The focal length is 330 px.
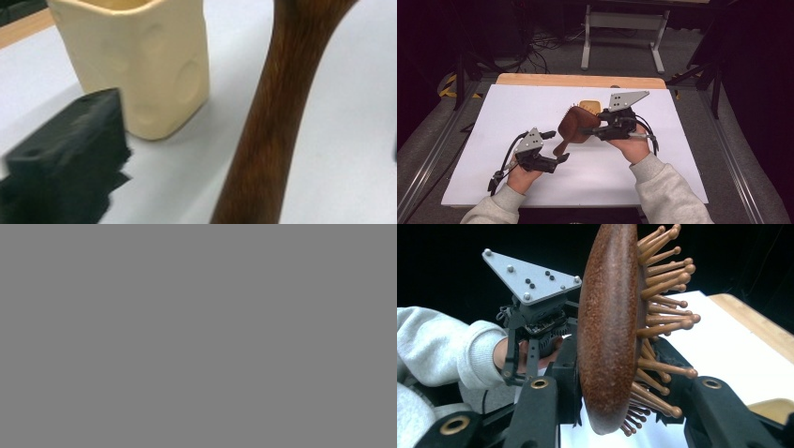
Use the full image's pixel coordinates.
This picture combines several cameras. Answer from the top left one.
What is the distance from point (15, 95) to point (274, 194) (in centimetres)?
30.0

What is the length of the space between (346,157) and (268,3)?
0.910ft

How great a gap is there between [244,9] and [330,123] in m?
0.23

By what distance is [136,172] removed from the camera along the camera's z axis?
0.24 m

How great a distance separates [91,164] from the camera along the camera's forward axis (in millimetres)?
78

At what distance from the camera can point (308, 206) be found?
204 millimetres

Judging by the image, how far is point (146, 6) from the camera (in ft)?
0.63

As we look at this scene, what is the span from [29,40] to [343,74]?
1.164 feet

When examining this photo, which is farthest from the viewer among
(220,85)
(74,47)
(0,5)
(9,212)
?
(0,5)

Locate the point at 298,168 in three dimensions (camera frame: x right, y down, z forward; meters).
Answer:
(0.072, 0.041, 0.228)

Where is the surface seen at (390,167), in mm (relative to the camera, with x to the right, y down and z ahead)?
(139, 40, 221)

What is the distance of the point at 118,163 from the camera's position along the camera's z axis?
9.1 cm

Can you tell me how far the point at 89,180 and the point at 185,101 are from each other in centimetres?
17.9

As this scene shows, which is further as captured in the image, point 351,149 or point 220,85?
point 220,85

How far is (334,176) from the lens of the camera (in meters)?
0.22

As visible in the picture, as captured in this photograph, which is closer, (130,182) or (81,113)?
(81,113)

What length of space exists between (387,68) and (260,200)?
0.28m

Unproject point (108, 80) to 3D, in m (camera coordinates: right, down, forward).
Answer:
(-0.060, -0.021, 0.230)

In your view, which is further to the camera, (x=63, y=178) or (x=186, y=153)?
(x=186, y=153)

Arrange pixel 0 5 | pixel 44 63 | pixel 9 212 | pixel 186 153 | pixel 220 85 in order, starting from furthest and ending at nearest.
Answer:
pixel 0 5, pixel 44 63, pixel 220 85, pixel 186 153, pixel 9 212

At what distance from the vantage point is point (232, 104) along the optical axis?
28.8 cm

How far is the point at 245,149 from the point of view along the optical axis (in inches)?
3.75

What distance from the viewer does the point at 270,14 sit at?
417 mm
